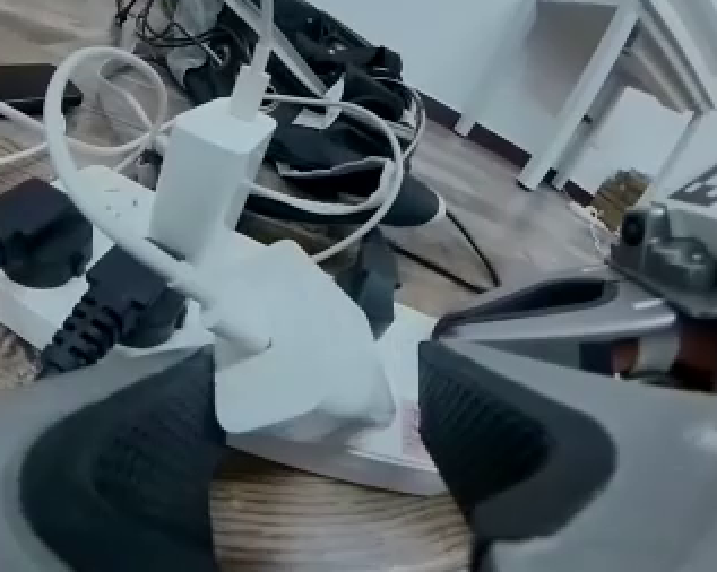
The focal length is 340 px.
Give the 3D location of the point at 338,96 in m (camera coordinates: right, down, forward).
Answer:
(-0.017, -0.172, 0.276)

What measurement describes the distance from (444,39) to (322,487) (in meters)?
1.494

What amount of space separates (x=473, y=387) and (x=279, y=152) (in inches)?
10.66

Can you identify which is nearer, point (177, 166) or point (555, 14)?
point (177, 166)

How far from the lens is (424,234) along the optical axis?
0.361 metres

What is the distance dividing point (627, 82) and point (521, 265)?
5.369ft

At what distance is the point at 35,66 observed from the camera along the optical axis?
0.592ft

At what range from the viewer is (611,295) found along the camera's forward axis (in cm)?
14.8

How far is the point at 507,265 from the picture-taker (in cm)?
42.4

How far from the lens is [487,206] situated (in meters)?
0.601

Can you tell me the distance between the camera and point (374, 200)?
174 mm

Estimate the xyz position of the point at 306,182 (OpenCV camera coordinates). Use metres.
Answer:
(-0.047, -0.093, 0.296)

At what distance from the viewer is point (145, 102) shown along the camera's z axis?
10.69 inches

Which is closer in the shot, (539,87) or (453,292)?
(453,292)

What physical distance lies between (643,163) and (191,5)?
265.4cm

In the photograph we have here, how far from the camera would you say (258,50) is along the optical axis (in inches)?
3.97

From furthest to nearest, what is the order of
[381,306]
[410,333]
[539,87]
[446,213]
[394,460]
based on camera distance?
1. [539,87]
2. [446,213]
3. [410,333]
4. [381,306]
5. [394,460]
